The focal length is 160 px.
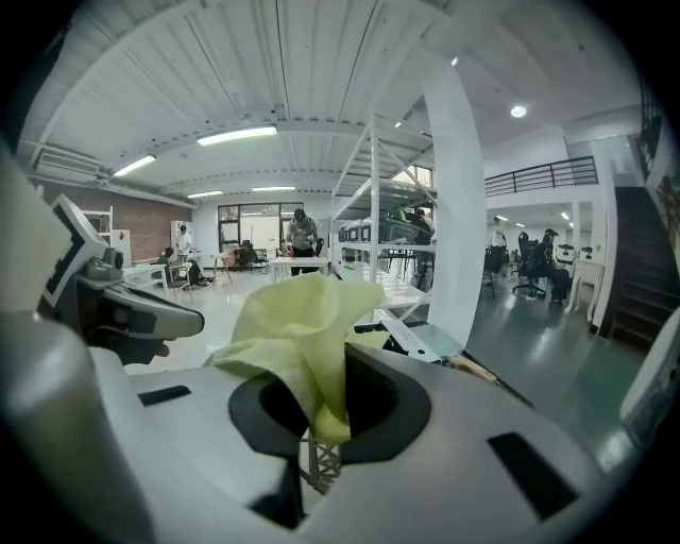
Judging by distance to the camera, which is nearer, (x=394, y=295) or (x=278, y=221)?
(x=394, y=295)

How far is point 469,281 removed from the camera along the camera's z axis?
0.84 metres

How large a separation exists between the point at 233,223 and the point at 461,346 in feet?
18.81

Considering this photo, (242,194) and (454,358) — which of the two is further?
(242,194)

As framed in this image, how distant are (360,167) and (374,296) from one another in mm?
1826

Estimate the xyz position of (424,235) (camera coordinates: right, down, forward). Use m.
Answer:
(0.617, -0.213, 1.029)

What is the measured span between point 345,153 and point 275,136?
1455 millimetres

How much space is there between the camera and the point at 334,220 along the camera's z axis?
259.9cm

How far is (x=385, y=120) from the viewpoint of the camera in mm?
856

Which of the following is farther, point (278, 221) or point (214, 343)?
point (278, 221)

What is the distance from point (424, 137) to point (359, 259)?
2182mm

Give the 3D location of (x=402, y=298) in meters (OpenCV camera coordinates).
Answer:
(0.514, 0.254, 1.184)

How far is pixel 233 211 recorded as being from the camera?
4.41m

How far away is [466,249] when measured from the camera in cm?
80.6

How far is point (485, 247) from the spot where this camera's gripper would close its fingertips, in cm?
119.1

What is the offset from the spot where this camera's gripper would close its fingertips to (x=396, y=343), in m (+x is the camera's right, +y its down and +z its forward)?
(0.196, 0.192, 0.347)

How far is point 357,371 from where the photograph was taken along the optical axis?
0.281 feet

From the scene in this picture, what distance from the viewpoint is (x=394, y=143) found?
3.587 ft

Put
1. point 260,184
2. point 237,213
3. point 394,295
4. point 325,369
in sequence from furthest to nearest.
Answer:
point 237,213 → point 260,184 → point 394,295 → point 325,369

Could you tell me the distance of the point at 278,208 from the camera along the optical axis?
4674 millimetres

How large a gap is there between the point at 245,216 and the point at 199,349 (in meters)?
4.33

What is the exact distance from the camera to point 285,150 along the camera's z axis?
9.110 ft

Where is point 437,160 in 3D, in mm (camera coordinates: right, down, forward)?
(679, -706, 858)

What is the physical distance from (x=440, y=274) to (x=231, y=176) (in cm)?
501.1

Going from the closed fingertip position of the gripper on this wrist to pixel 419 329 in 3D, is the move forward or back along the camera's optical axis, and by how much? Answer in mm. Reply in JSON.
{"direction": "forward", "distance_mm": 508}

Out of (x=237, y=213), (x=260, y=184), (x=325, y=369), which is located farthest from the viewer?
(x=237, y=213)

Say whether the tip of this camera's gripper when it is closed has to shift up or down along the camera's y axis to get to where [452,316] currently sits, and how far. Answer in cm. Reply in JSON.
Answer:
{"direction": "down", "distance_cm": 27.4}
